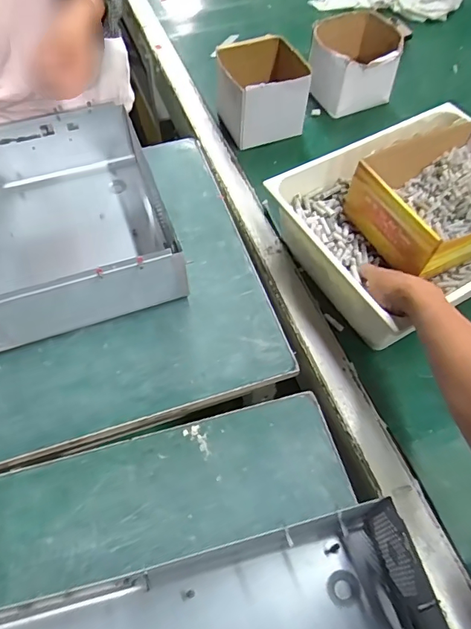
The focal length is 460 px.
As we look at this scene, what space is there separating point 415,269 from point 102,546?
503 millimetres

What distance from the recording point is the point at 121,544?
506 millimetres

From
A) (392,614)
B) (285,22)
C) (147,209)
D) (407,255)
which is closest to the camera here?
(392,614)

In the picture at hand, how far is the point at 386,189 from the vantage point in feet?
1.973

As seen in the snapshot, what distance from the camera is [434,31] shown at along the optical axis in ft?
3.643

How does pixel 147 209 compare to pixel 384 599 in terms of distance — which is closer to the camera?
pixel 384 599

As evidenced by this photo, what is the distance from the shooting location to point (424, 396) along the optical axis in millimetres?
579

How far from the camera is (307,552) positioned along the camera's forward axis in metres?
0.492

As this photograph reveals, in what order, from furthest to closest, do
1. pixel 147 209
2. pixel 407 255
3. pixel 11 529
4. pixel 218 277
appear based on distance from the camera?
1. pixel 147 209
2. pixel 218 277
3. pixel 407 255
4. pixel 11 529

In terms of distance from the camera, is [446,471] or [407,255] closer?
[446,471]

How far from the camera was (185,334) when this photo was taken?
2.070 ft

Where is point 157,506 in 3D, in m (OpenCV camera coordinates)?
(-0.089, 0.219, 0.525)

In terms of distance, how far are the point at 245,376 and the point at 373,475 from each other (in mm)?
195

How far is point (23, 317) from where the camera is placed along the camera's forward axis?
575 mm

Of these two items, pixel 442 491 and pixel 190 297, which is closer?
pixel 442 491

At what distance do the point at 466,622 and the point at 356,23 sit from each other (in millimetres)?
981

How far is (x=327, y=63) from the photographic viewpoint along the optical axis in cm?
87.1

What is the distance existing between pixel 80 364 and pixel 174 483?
0.200m

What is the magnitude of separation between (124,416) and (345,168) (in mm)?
479

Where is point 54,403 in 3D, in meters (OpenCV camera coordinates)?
(-0.231, 0.113, 0.585)

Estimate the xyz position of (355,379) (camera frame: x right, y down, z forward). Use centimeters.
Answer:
(15.7, 8.4, 59.9)

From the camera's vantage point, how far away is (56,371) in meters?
0.604

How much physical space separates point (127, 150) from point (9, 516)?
1.933 ft
